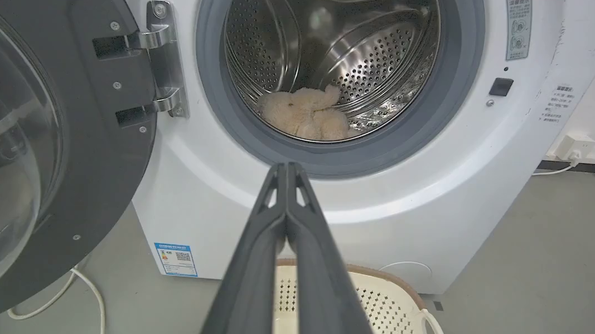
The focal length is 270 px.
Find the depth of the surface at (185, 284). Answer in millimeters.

The depth of the surface at (185, 284) is 604 millimeters.

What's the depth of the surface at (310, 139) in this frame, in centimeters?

The z-distance from the camera to the surface at (310, 139) is 51.0 centimeters.

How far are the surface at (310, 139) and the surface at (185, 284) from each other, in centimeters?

The 3D distance between the surface at (310, 139) and the surface at (185, 284) comes to 42.2 centimeters.

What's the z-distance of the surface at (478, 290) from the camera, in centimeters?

The surface at (478, 290) has a depth from the camera of 64.4 centimeters.

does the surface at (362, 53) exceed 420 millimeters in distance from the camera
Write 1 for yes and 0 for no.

1

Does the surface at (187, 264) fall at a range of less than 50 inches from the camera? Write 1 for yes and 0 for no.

1

